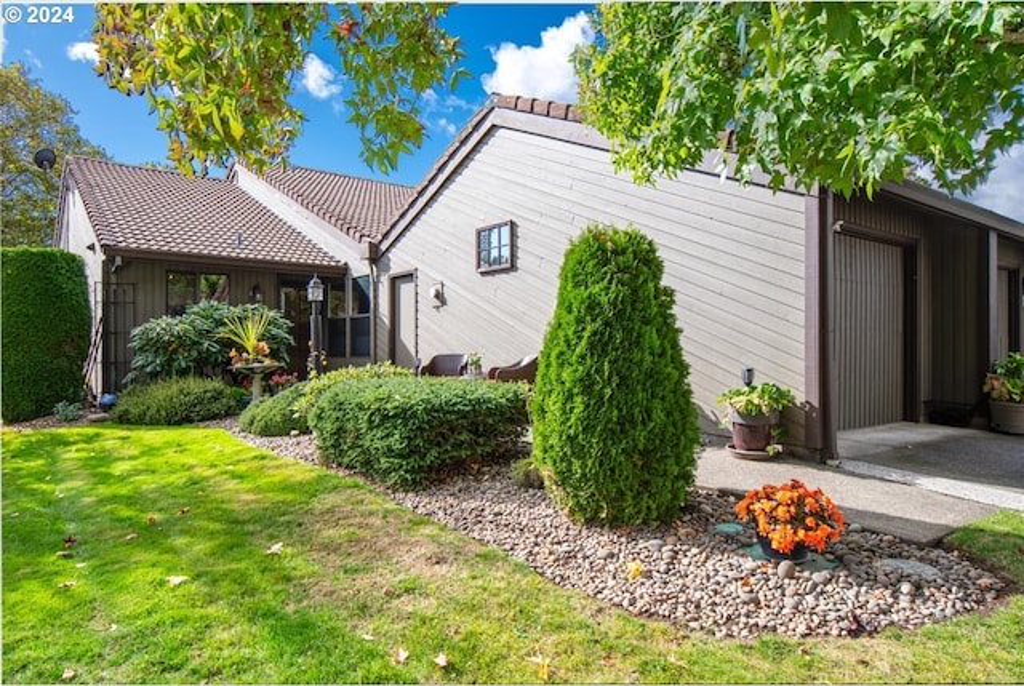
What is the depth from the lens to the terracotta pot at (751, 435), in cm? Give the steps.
Edge pixels: (732, 437), (770, 437)
Actual size across the line of sight ≈ 39.2 cm
Size in pixels = 770 - 732 = 38 px
Focal length ≈ 550 px
Distance from the camera = focal length · actual size / size in pixels = 550 · 39.2 / 38 = 567.4 cm
